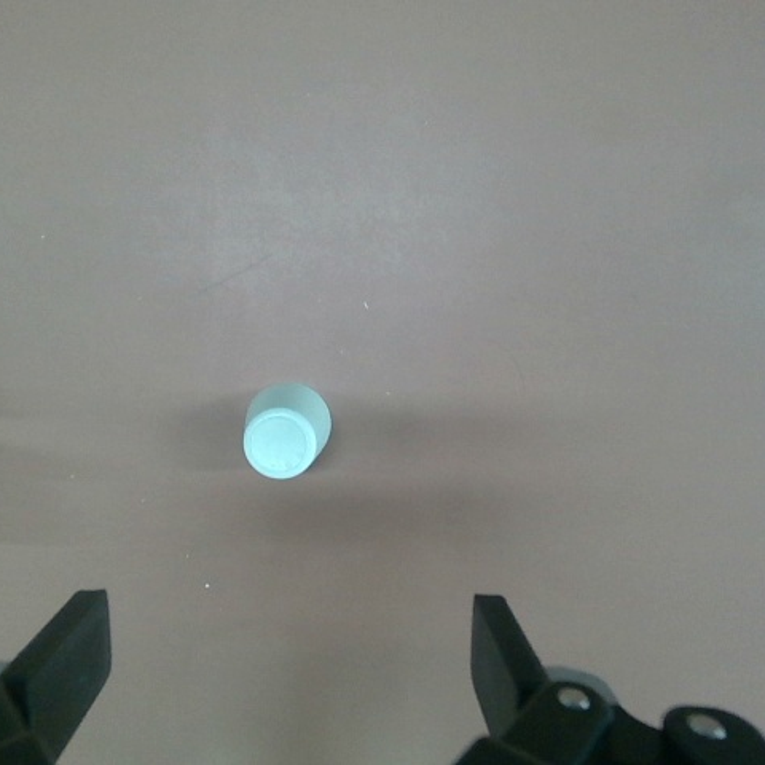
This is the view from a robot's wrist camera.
Along the tool axis, the mint cup at (289, 432) sits beyond the tool tip by 30.7 cm.
Relative to the jaws, the side-to-side position of the mint cup at (289, 432) is 2.4 cm left.
